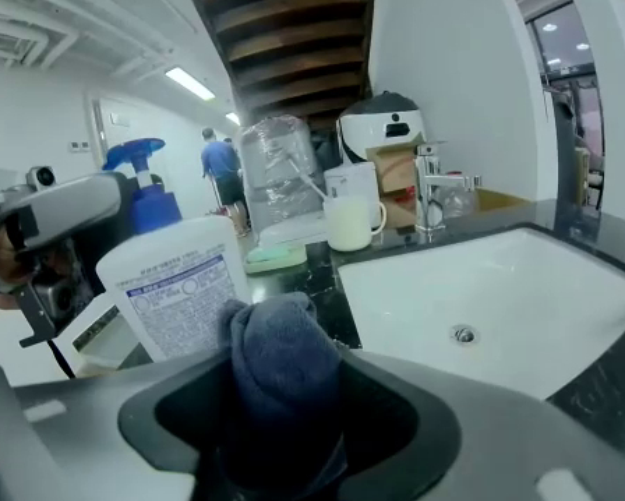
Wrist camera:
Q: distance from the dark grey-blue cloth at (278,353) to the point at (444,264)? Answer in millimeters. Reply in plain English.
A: The dark grey-blue cloth at (278,353) and the point at (444,264) are 319 millimeters apart.
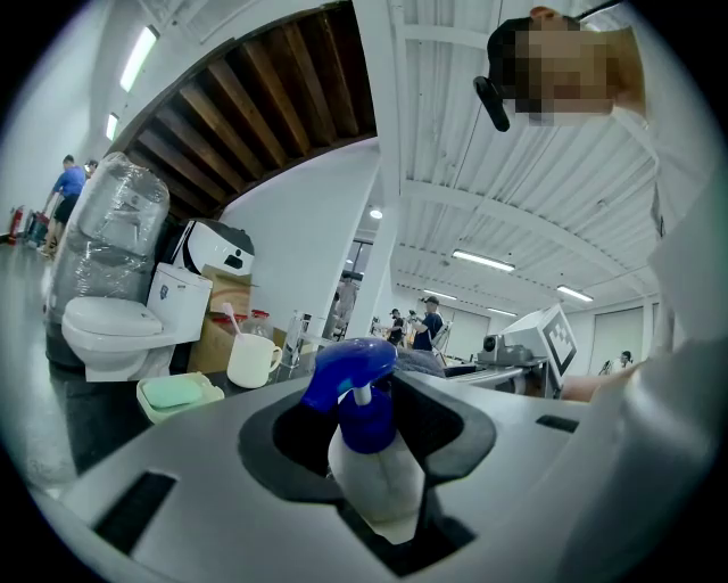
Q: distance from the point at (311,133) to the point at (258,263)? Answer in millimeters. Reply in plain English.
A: The point at (311,133) and the point at (258,263) are 1346 millimeters apart.
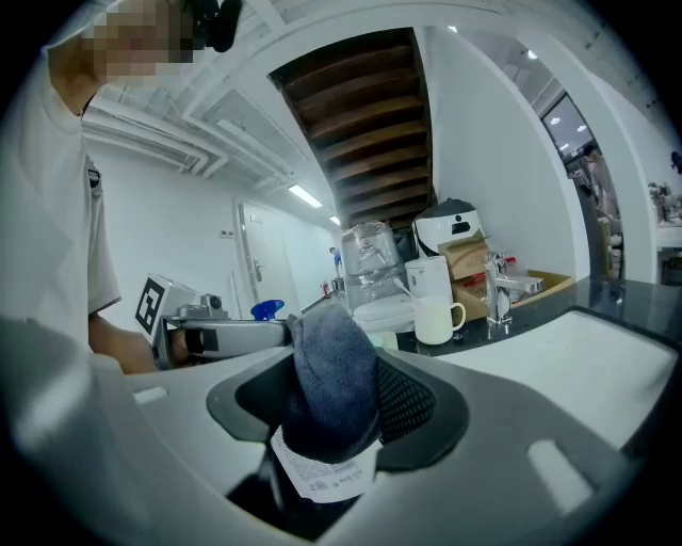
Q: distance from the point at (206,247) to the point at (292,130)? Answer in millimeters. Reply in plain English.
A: The point at (206,247) and the point at (292,130) are 1627 millimeters apart.
